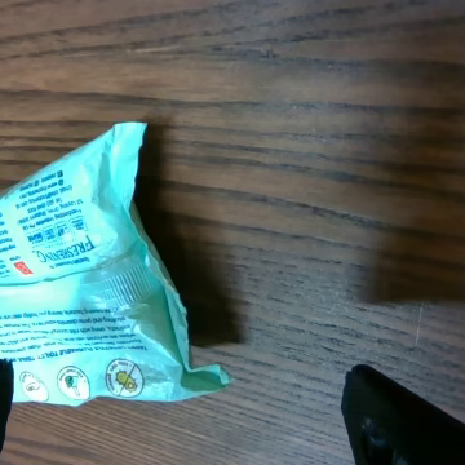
**Gripper needs to go left or right to reach the teal packet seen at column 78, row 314?**
Left for the teal packet.

**What's the forward offset of the teal packet from the fingertips along the tool axis (centimetres)? No need to be exact.**
It's 3 centimeters.

